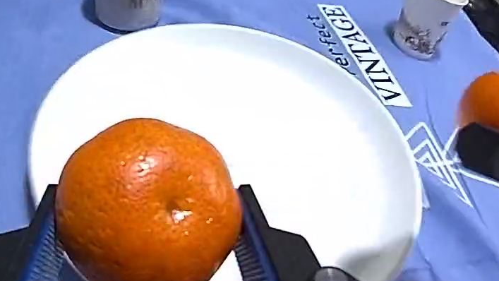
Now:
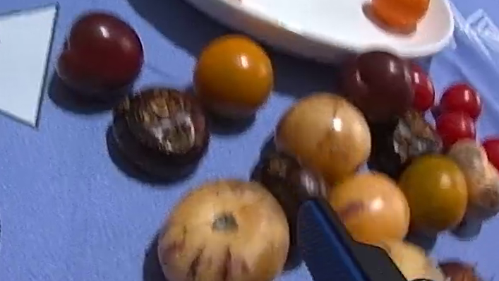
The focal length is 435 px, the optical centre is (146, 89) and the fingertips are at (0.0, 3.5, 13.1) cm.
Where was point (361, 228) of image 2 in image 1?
out of view
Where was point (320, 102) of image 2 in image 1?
out of view
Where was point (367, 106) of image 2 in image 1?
out of view
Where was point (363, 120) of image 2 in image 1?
out of view
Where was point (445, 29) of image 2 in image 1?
[412, 211]
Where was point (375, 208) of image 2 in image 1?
out of view
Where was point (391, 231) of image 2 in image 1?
out of view
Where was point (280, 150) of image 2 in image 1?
out of view
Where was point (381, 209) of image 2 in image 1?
out of view
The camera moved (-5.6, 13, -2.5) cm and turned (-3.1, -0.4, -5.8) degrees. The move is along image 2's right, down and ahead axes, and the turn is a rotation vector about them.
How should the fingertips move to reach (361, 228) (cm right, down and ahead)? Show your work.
Same point in image 1: out of view, so can't triangulate
Estimated depth ≈ 14.6 cm
Right of the camera ≈ 8.2 cm
Down from the camera ≈ 5.3 cm
Offset = (right, down, depth) - fingertips = (8.2, 5.3, 14.6) - (0.0, 3.5, 13.1) = (8.2, 1.8, 1.5) cm
Would closing now pinch that exact spot? no
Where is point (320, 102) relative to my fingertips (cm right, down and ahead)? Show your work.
Same point in image 1: out of view, so can't triangulate
Estimated depth ≈ 17.9 cm
Right of the camera ≈ 7.6 cm
Down from the camera ≈ 0.6 cm
Offset = (right, down, depth) - fingertips = (7.6, 0.6, 17.9) - (0.0, 3.5, 13.1) = (7.6, -2.9, 4.8) cm
Would closing now pinch that exact spot? no
